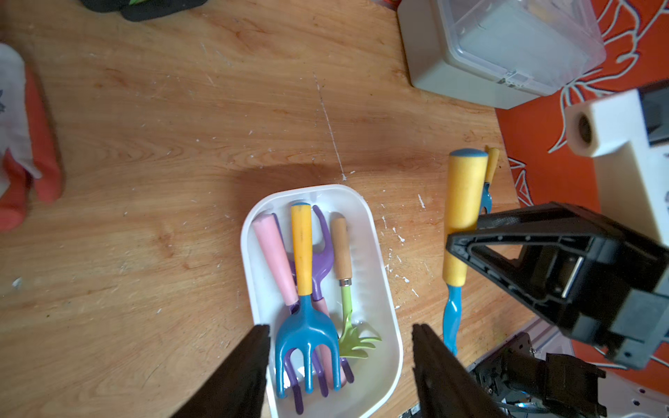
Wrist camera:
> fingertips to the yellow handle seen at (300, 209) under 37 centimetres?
Yep
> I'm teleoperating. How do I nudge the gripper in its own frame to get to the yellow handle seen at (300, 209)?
4.5 centimetres left, 4.7 centimetres down, 18.6 centimetres forward
